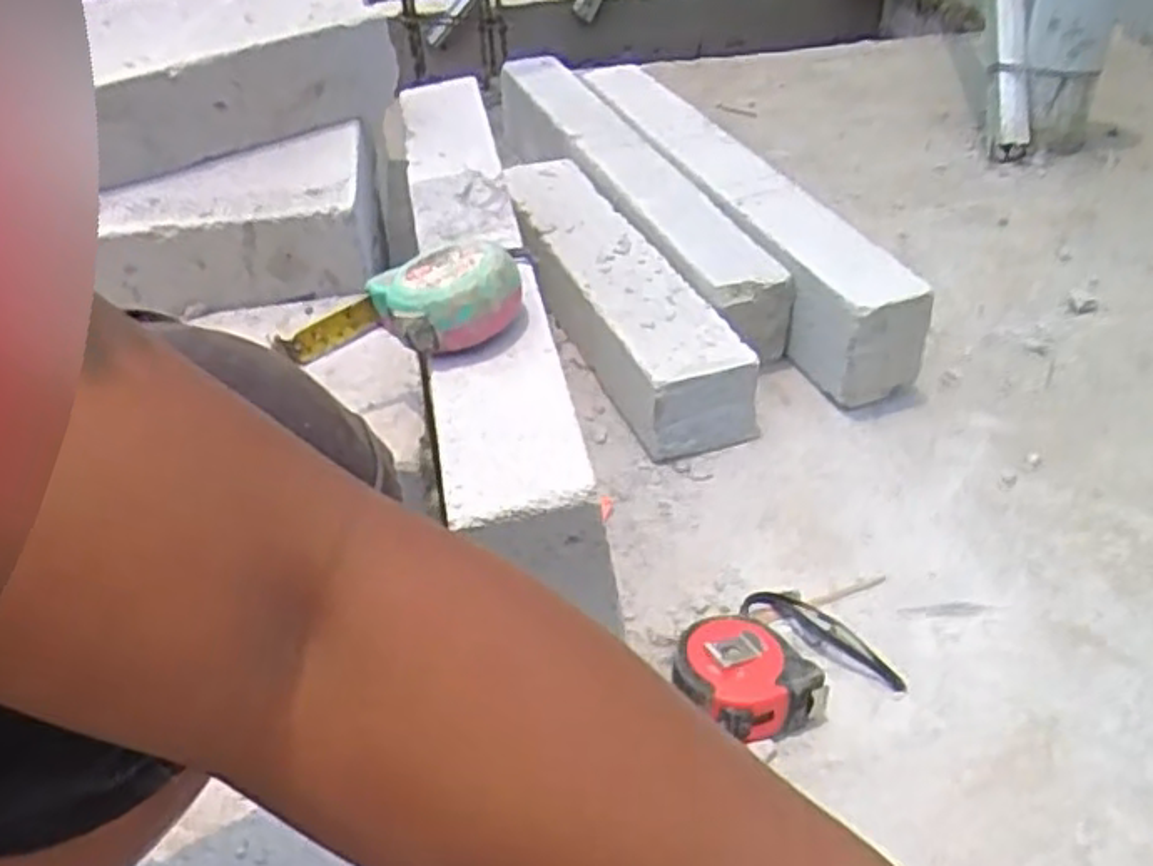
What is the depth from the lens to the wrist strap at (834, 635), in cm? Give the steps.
Edge pixels: (743, 600), (907, 687)
Real size across the view ≈ 12.6 cm
Apparent size = √((907 - 743)² + (687 - 600)²) = 186 px
Focal length ≈ 970 px
Depth = focal length × real size / apparent size = 970 × 12.6 / 186 = 65.7 cm
